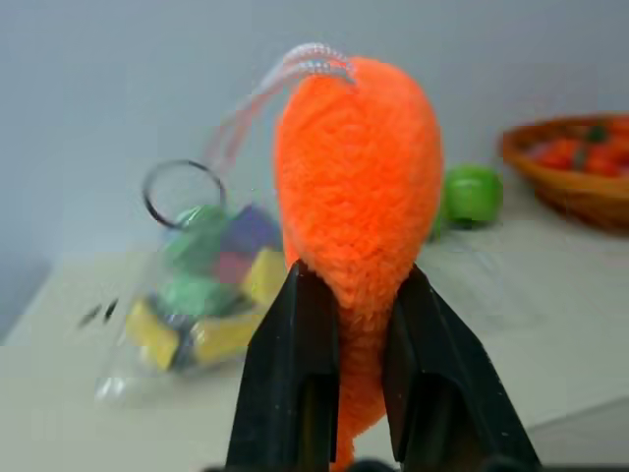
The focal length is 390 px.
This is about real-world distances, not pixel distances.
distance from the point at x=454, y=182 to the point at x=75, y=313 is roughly 45.5 centimetres
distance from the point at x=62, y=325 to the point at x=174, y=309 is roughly 15.6 centimetres
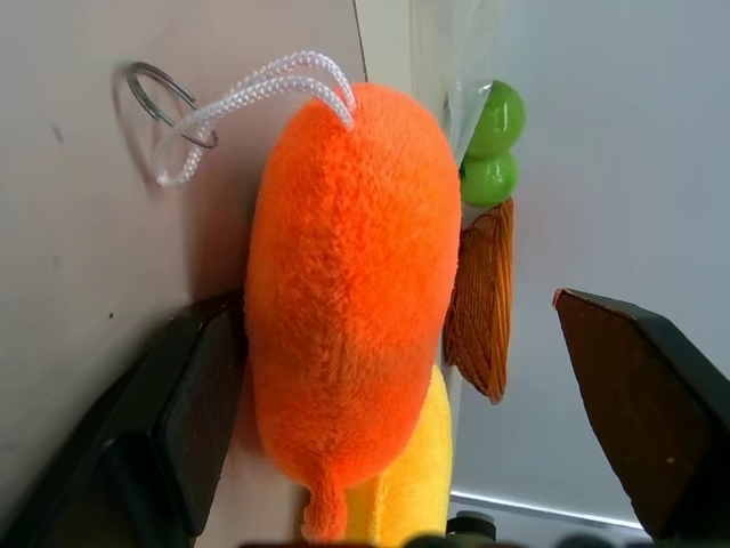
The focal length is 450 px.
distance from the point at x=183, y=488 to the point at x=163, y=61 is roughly 7.0 centimetres
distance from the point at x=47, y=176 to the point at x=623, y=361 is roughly 9.5 centimetres
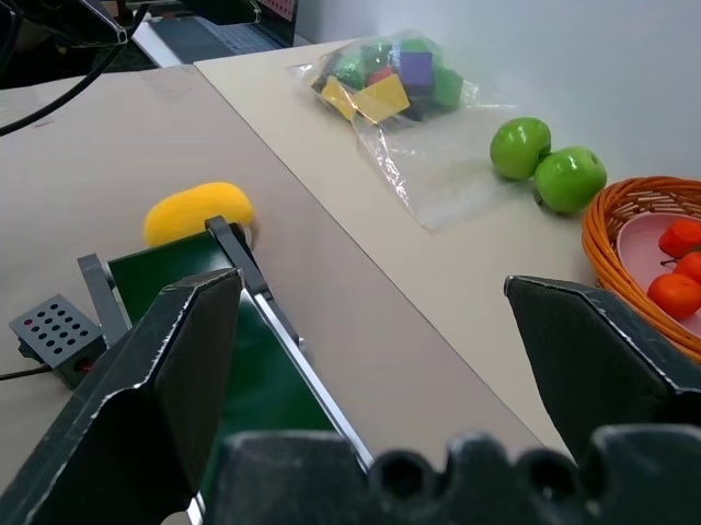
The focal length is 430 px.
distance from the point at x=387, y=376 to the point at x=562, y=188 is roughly 30.7 centimetres
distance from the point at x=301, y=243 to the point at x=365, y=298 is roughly 8.8 centimetres
